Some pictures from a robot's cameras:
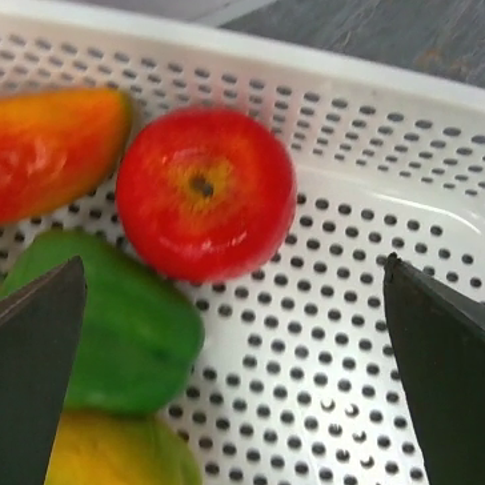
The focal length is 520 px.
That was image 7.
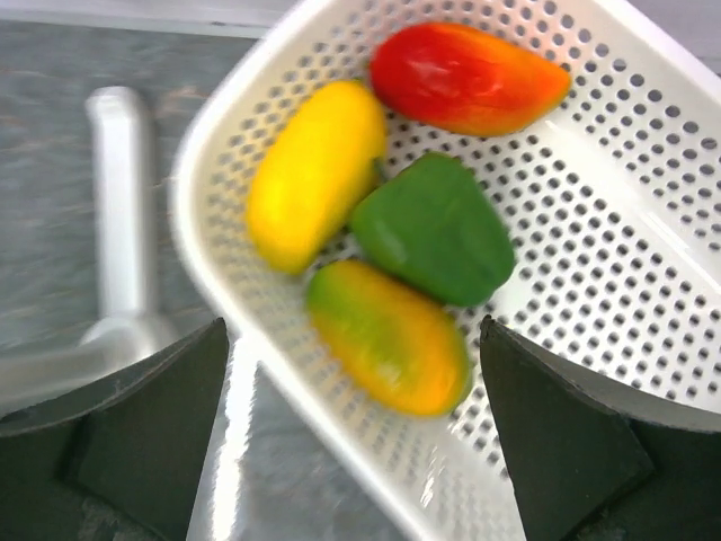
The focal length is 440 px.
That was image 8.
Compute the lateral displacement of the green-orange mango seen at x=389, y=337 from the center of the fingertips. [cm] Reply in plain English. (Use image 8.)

Measured sideways from the fingers, the position of the green-orange mango seen at x=389, y=337 is 1.8 cm right.

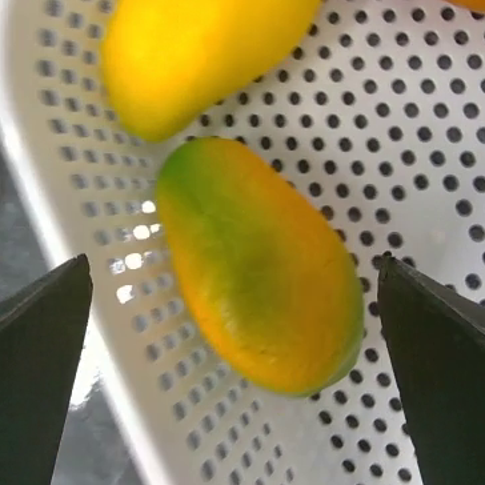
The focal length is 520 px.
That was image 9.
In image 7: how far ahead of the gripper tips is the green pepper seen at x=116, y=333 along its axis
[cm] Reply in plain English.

Looking down the gripper's axis, the fingertips are behind the green pepper seen at x=116, y=333 by 1.4 cm.

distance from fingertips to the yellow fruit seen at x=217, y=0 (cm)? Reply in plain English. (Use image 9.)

The Euclidean distance from the gripper fingertips to the yellow fruit seen at x=217, y=0 is 10.6 cm.

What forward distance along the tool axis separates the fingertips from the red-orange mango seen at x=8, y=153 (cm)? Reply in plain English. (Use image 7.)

Looking down the gripper's axis, the fingertips are behind the red-orange mango seen at x=8, y=153 by 8.1 cm.

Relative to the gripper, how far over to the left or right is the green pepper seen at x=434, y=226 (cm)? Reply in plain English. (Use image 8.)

The off-center distance of the green pepper seen at x=434, y=226 from the gripper centerline is 4.2 cm right.

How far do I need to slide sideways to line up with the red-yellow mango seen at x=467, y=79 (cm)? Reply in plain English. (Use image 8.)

The sideways correction needed to align the end effector with the red-yellow mango seen at x=467, y=79 is 6.4 cm right.

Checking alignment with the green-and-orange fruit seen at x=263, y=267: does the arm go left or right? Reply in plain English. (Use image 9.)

The side of the gripper that the green-and-orange fruit seen at x=263, y=267 is on is the right.

